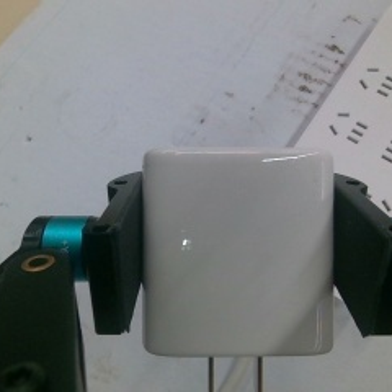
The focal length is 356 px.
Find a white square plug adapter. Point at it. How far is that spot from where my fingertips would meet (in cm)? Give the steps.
Where the fingertips would meet: pixel (231, 219), depth ≈ 11.4 cm
White square plug adapter: pixel (239, 248), depth ≈ 8.8 cm
Forward = object depth - fingertip depth = 8.8 - 11.4 = -2.6 cm
Right of the fingertips ≈ 0.0 cm
Down from the fingertips ≈ 0.6 cm
Total distance = √(forward² + right² + down²) = √((-2.6)² + 0.0² + 0.6²) = 2.7 cm
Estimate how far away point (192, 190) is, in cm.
8.9
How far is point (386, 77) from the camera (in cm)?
24.7
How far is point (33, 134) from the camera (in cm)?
29.9
